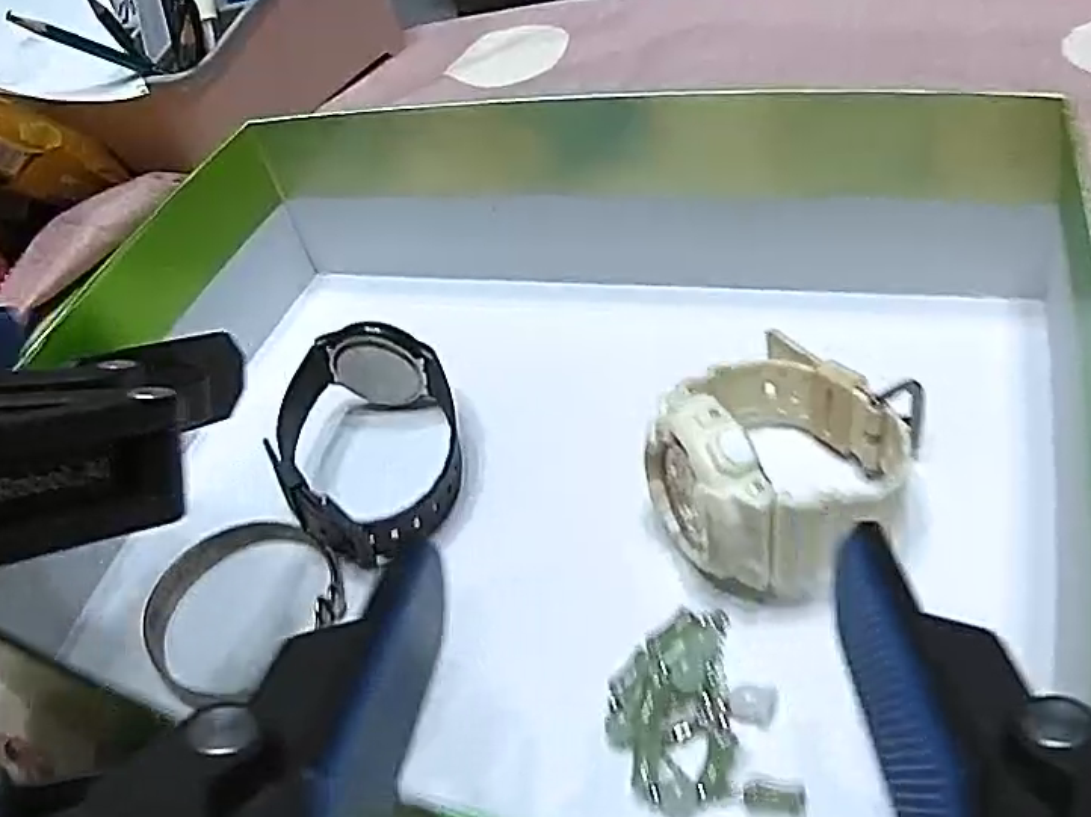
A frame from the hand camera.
Edge to edge, the cream watch spans 5.8 centimetres.
Relative to the camera, the box at pixel column 596, row 248 sits at a depth of 30.7 centimetres.
The estimated distance from the cream watch at pixel column 763, row 541 to the box at pixel column 596, row 248 is 13.7 centimetres.
